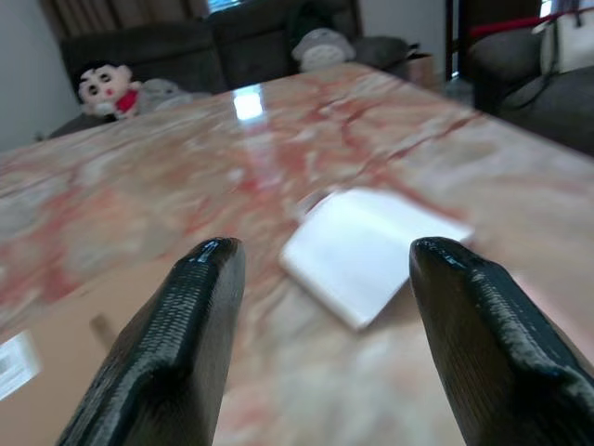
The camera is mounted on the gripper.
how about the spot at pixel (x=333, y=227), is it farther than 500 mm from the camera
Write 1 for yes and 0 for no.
0
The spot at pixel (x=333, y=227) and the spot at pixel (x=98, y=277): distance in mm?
A straight line from the spot at pixel (x=333, y=227) to the spot at pixel (x=98, y=277) would be 192 mm long.
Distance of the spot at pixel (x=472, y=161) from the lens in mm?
From where the picture was taken, the spot at pixel (x=472, y=161) is about 336 mm away.
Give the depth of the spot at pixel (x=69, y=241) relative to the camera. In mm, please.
The spot at pixel (x=69, y=241) has a depth from the camera of 365 mm.
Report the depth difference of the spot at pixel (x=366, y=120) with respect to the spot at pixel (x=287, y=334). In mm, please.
The spot at pixel (x=366, y=120) is farther from the camera than the spot at pixel (x=287, y=334) by 272 mm.
